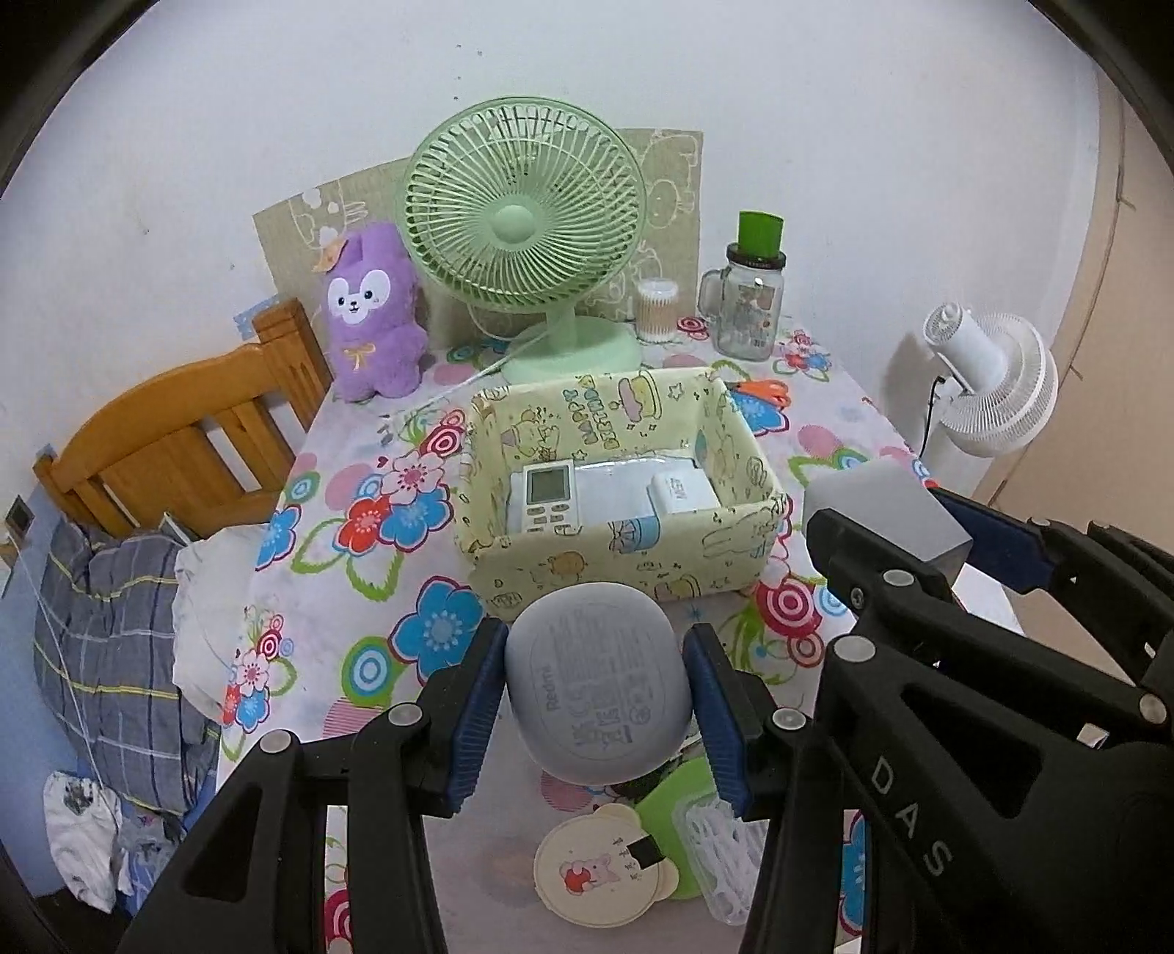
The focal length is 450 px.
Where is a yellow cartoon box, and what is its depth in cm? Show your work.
Position in the image: (624, 566)
Opposite edges: (454, 509), (770, 468)
Span in pixels = √((770 − 454)² + (509 − 468)²) = 319 px
Actual span ≈ 19.8 cm
Distance = focal length × actual span / span in pixels = 450 × 19.8 / 319 = 27.9 cm
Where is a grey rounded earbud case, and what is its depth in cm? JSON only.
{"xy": [599, 687], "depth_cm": 10.0}
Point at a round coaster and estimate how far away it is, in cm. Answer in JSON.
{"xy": [602, 874], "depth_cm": 19.3}
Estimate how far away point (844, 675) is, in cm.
5.8
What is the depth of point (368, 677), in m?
0.292
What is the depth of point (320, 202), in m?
0.394
